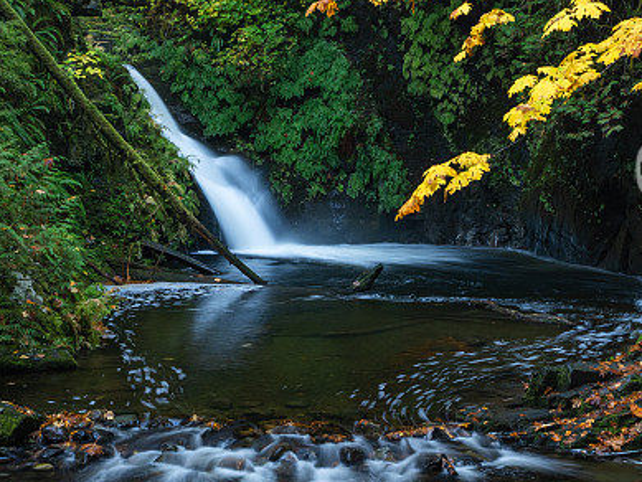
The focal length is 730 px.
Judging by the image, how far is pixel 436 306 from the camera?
29.6 feet

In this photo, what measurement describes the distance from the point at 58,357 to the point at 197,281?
391cm

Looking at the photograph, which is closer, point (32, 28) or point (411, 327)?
point (411, 327)

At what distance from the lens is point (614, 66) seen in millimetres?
9339

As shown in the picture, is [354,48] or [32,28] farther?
[354,48]

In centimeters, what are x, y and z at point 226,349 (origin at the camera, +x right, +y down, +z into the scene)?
(-90, 102, 720)

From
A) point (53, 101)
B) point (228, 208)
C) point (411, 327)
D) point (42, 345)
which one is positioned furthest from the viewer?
point (228, 208)

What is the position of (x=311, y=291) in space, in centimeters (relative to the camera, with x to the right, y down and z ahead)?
(-13, 65, 994)

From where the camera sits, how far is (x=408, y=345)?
734 cm

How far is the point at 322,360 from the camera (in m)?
6.87

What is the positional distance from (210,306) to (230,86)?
795cm

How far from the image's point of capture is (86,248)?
377 inches

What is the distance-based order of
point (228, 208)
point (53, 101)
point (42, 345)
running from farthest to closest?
point (228, 208) → point (53, 101) → point (42, 345)

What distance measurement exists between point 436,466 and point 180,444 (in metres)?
1.67

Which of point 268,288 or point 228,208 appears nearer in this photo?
point 268,288

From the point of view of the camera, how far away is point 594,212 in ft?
36.7

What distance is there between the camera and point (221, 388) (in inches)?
242

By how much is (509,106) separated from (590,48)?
9.39 meters

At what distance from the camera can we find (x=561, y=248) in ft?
39.3

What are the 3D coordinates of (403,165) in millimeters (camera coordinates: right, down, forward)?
(1618, -1484, 14226)

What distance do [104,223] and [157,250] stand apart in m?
0.99

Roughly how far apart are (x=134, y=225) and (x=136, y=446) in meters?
5.62

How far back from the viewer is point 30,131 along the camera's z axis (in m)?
9.21
